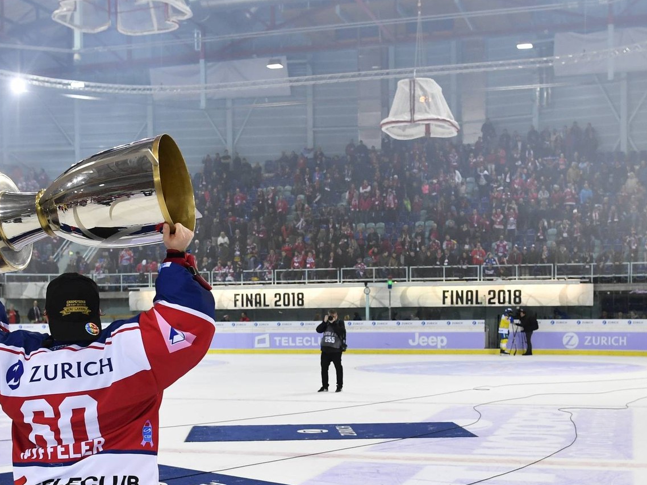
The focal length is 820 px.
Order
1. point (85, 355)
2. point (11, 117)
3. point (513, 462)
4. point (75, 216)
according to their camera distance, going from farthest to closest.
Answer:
point (11, 117) > point (513, 462) > point (85, 355) > point (75, 216)

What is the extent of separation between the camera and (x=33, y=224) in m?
1.86

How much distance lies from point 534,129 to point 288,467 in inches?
1108

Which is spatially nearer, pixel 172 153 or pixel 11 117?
pixel 172 153

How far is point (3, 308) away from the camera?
2.29 m

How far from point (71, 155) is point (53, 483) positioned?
32.8m

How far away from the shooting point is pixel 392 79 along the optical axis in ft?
110

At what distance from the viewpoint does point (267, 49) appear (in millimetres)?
34618

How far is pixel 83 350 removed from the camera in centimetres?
216

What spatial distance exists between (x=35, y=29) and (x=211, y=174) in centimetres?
901

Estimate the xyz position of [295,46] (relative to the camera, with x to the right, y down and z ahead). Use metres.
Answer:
(-1.21, -8.32, 34.61)

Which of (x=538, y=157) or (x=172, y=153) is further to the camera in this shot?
(x=538, y=157)

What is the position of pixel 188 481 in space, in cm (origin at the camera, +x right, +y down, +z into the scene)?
(-102, 181, 614)

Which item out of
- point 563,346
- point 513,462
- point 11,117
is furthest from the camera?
point 11,117

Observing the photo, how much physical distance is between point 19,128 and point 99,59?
5.74 metres

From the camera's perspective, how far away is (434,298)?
1060 inches

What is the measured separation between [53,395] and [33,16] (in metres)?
32.5

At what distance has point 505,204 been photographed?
30.4 m

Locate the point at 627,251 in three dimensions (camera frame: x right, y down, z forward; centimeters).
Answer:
(968, 28, 2654)

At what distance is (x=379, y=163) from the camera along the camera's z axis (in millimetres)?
32907

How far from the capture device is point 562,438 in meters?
8.52

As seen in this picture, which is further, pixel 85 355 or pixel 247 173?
pixel 247 173

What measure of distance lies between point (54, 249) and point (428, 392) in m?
19.0
